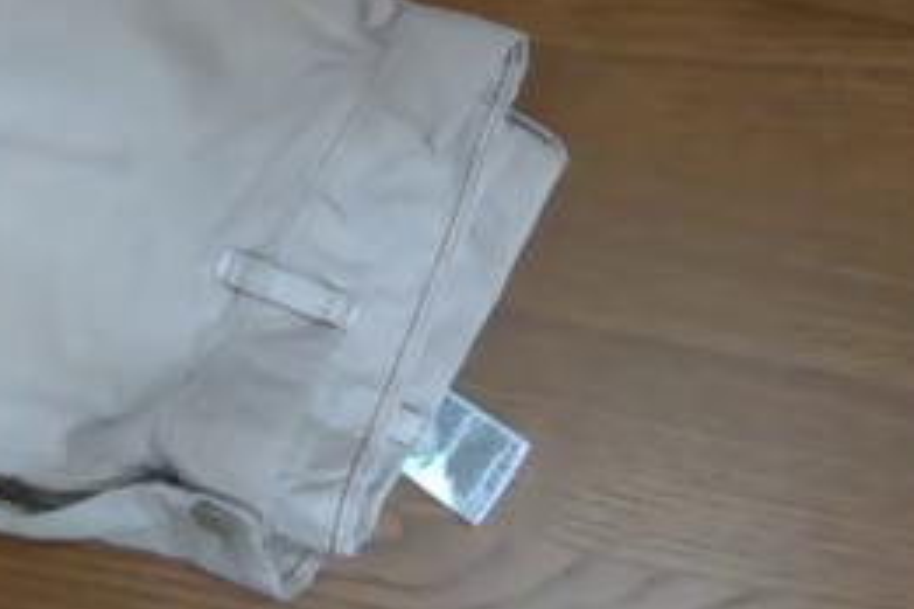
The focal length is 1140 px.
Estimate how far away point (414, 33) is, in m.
0.422
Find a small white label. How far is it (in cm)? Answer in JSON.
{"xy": [467, 460], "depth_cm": 42.8}
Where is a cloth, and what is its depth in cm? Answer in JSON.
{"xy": [103, 183], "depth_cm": 40.5}
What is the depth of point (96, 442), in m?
0.384
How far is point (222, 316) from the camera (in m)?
0.405
